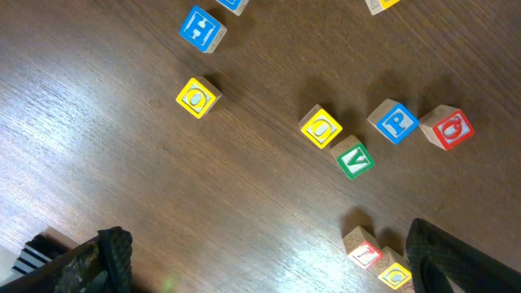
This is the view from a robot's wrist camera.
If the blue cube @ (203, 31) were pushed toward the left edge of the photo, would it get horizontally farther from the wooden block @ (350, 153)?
yes
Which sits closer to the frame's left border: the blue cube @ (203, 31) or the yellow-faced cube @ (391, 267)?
the blue cube
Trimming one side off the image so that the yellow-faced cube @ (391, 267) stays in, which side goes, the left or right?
left
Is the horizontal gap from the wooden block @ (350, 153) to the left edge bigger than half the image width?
yes
